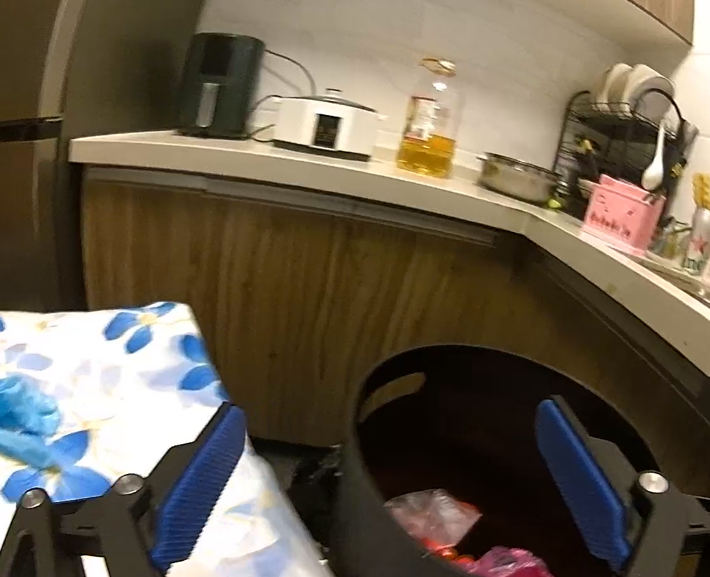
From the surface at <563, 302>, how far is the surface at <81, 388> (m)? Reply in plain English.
The distance from the surface at <563, 302> to the surface at <81, 388> is 0.660 m.
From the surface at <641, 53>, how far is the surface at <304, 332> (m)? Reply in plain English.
The distance from the surface at <641, 53> to the surface at <304, 332> is 1.510 m.
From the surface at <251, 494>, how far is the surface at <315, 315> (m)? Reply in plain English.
The distance from the surface at <251, 494> to the surface at <315, 315> is 0.580 m.
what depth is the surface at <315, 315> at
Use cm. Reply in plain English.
From the viewpoint of this photo, the surface at <315, 315> is 79.4 cm away.
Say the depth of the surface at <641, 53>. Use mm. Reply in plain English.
In camera coordinates, the surface at <641, 53> has a depth of 938 mm.
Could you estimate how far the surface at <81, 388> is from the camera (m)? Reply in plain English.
The camera sees the surface at <81, 388> at a depth of 0.266 m.
